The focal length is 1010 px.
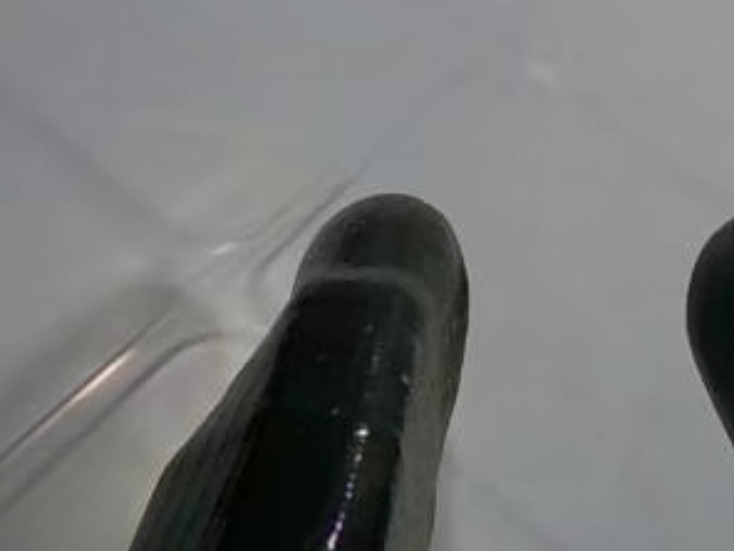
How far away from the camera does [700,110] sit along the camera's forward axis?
9.96 inches

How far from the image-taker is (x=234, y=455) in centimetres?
6.7

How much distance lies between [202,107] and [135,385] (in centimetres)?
6.8

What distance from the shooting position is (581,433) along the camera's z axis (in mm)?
159

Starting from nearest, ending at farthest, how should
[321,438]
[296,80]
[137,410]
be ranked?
[321,438] → [137,410] → [296,80]

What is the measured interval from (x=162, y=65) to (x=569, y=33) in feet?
0.381

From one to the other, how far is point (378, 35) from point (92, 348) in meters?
0.114

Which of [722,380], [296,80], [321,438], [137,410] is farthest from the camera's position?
[296,80]

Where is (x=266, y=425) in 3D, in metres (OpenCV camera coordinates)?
(-0.006, 0.010, 0.068)

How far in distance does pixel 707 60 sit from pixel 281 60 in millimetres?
134

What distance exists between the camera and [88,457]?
0.446 ft

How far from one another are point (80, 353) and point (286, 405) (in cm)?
8.5

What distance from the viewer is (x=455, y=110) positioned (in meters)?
0.219

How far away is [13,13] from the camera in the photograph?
0.199 meters

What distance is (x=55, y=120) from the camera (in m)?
0.181

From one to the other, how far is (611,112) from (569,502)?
0.119 meters

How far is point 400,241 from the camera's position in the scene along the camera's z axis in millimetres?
94

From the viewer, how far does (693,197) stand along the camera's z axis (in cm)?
22.1

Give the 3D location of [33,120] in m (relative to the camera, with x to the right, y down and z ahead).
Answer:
(-0.056, -0.027, 0.179)

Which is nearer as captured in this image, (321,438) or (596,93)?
(321,438)

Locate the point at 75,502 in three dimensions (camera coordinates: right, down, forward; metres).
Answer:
(-0.035, 0.027, 0.131)

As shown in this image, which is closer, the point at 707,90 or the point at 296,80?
the point at 296,80

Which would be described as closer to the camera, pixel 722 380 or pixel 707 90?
pixel 722 380
